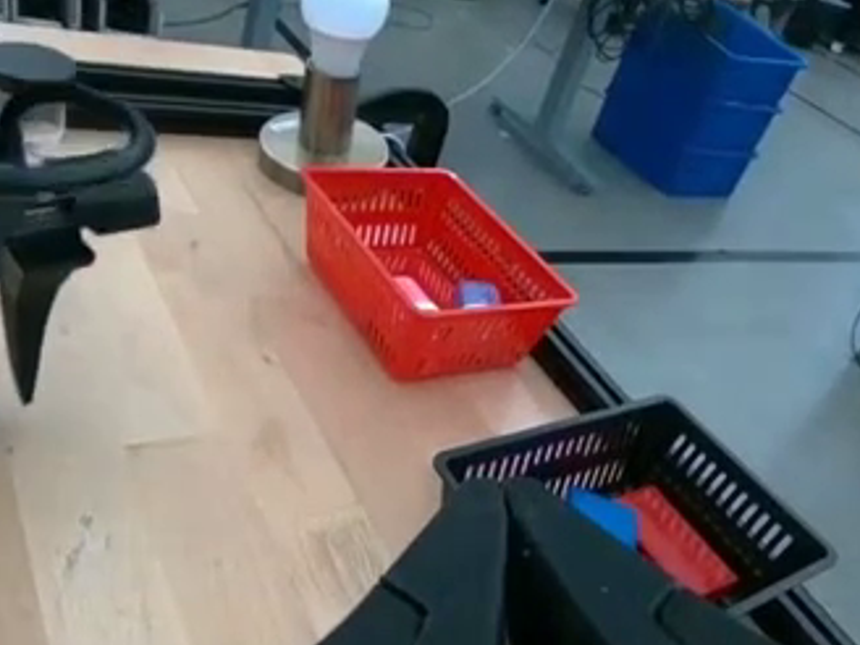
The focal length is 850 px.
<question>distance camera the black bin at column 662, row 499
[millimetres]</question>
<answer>Depth: 432 mm.</answer>
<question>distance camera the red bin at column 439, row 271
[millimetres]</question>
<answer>Depth: 569 mm.</answer>
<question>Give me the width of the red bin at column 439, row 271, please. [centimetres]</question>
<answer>Close to 17.1 cm.</answer>
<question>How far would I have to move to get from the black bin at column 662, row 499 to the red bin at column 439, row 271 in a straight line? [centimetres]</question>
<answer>About 21.9 cm, straight-line.</answer>
